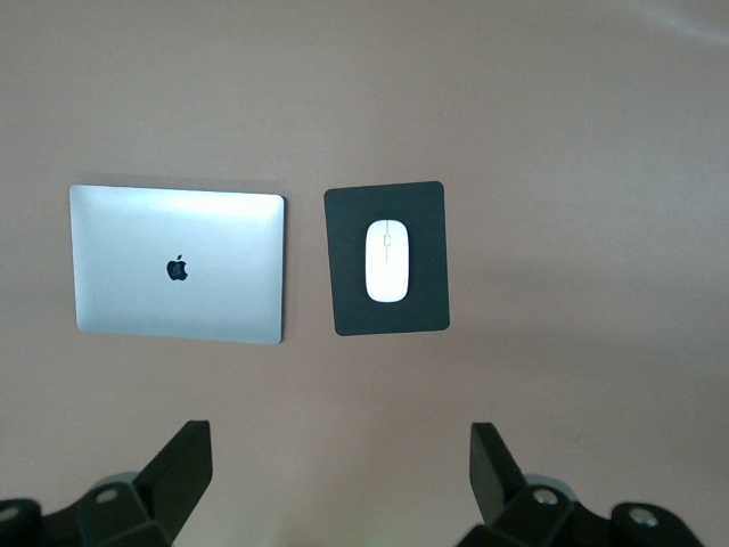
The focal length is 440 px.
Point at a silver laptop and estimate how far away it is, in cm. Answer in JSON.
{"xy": [173, 262], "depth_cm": 62.3}
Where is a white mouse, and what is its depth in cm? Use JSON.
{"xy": [385, 247], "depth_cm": 59.8}
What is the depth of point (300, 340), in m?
0.642
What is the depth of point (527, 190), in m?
0.598
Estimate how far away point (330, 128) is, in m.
0.595
